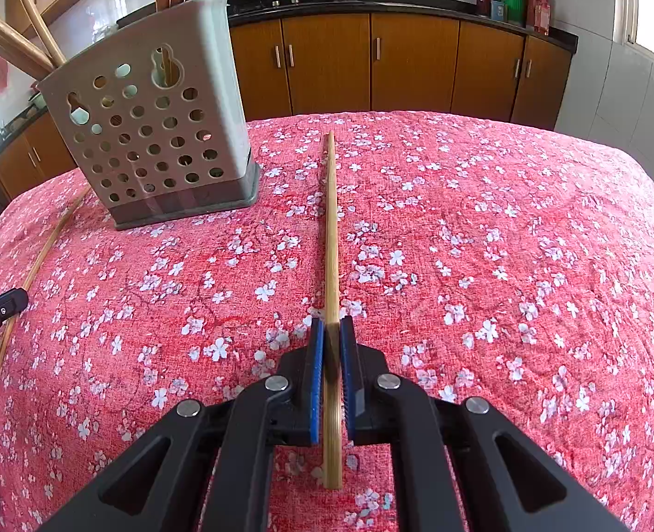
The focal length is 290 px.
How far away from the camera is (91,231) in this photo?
192mm

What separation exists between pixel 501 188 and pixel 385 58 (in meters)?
1.173

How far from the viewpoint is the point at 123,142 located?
5.33 inches

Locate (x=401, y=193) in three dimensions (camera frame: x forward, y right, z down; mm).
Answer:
(189, 52, -50)

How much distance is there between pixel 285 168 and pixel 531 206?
0.198 m

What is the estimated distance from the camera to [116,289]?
0.489ft

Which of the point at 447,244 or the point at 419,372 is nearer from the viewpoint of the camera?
the point at 419,372

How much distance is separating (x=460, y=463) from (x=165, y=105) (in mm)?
199

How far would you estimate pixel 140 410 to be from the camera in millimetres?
104

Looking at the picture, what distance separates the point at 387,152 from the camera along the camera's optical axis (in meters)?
0.225

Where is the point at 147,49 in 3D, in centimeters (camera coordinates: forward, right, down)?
(9.3, -9.4, -10.9)

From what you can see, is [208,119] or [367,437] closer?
[367,437]

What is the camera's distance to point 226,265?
157mm

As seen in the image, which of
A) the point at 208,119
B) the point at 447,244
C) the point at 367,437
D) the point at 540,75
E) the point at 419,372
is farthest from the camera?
the point at 540,75

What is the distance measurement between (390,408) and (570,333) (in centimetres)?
12.5

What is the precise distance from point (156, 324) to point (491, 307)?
0.177 meters

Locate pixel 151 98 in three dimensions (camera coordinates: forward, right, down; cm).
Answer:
(11.8, -9.9, -9.2)

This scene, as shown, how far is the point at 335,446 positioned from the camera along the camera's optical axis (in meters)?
0.094

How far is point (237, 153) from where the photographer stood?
0.540 feet

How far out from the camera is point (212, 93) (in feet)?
0.412

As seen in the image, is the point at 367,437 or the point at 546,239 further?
the point at 546,239

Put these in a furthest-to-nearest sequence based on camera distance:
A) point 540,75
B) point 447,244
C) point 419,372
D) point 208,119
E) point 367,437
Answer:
point 540,75
point 447,244
point 208,119
point 419,372
point 367,437

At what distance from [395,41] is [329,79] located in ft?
1.139
